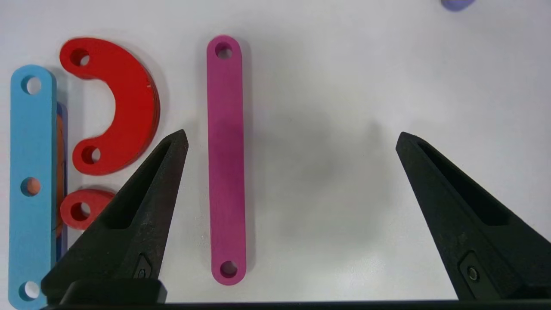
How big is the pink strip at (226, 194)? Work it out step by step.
True size ≈ 12.9 cm
Edges: (223, 35), (229, 285)
Apparent size = √((229 − 223)² + (285 − 35)²) = 250 px
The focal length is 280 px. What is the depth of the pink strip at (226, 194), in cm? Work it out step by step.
Distance from the camera = focal length × true size / apparent size = 280 × 12.9 / 250 = 14.4 cm
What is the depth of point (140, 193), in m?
0.088
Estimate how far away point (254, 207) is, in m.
0.149
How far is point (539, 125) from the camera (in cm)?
15.5
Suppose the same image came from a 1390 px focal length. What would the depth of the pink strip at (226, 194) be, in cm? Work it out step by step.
Distance from the camera = focal length × true size / apparent size = 1390 × 12.9 / 250 = 71.7 cm
